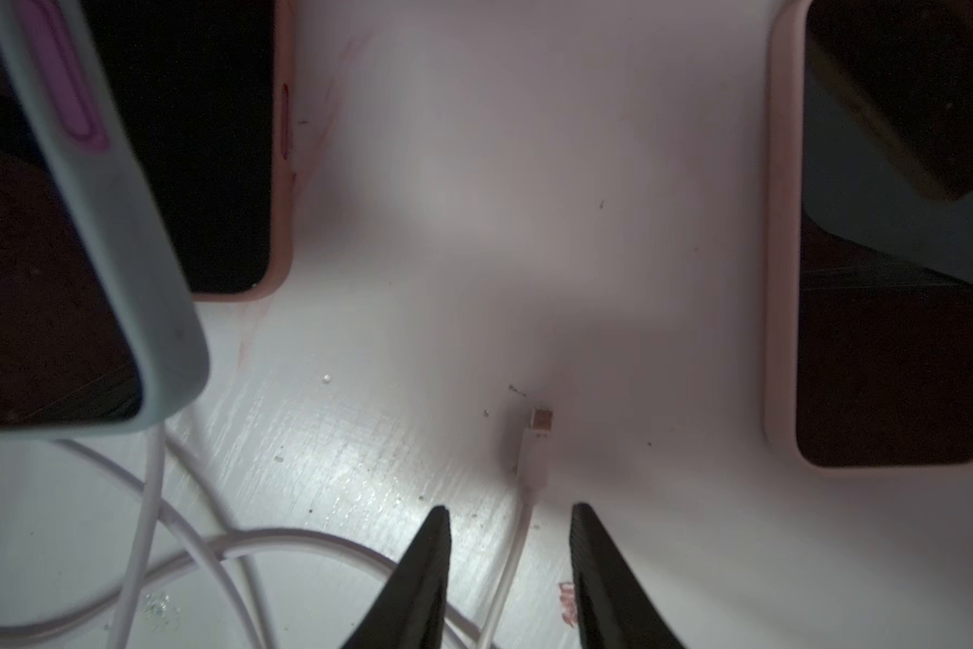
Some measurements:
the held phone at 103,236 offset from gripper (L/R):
left: 0.062 m
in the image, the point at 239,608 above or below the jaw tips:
below
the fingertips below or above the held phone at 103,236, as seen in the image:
below
